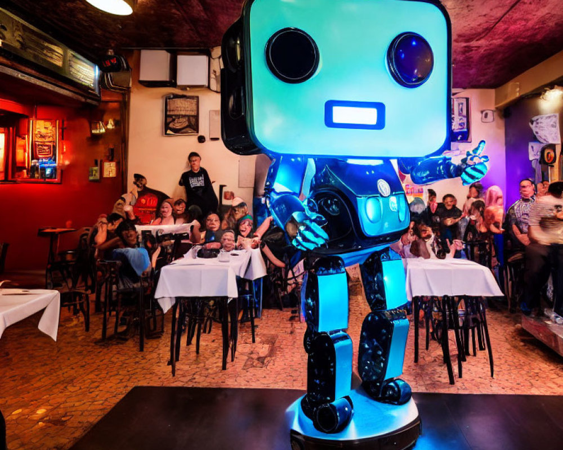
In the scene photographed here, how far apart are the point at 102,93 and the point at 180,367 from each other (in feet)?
16.7

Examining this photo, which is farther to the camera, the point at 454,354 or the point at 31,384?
the point at 454,354

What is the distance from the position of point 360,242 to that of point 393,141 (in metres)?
0.41

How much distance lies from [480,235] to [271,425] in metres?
4.96

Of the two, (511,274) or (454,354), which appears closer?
(454,354)

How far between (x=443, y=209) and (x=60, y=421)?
5.60 metres

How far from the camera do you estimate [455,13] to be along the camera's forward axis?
4.18 metres

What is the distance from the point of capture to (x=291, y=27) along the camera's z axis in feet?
3.71

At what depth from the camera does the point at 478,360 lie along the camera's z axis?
306 cm

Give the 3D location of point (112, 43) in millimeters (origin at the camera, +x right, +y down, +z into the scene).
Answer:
(-2540, -2726, 5258)

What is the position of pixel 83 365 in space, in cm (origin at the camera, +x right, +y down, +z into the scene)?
(-166, 118, 293)

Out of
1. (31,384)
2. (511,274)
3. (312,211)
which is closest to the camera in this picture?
(312,211)

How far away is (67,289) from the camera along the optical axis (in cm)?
399

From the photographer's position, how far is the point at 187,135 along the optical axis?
562 centimetres

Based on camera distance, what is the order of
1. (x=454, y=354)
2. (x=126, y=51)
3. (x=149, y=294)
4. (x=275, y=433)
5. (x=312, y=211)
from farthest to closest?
(x=126, y=51) → (x=149, y=294) → (x=454, y=354) → (x=275, y=433) → (x=312, y=211)

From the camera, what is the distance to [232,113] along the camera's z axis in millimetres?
1245

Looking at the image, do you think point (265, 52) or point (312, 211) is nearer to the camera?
point (265, 52)

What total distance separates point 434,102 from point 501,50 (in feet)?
16.4

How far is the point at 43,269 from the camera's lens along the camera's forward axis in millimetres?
6164

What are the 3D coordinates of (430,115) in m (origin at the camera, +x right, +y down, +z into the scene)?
(0.53, -0.39, 1.25)

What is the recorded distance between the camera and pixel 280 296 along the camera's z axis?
4.76 meters

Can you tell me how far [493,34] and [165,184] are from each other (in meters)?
5.12

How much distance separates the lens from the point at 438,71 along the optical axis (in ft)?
4.12
